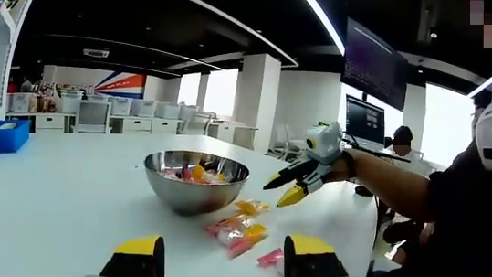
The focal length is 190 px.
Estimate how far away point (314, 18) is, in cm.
250.4
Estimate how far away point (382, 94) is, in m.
0.771
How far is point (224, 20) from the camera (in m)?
3.174
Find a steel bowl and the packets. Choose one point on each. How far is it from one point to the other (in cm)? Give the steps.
Steel bowl: pixel (193, 198), depth ~ 27.9 cm
Packets: pixel (236, 235), depth ~ 26.9 cm
Offset across the image ~ 8.6 cm
Depth offset = 27.9 - 26.9 = 1.0 cm
Total distance = sqrt(offset across the image**2 + depth offset**2) = sqrt(8.6**2 + 1.0**2) = 8.7 cm
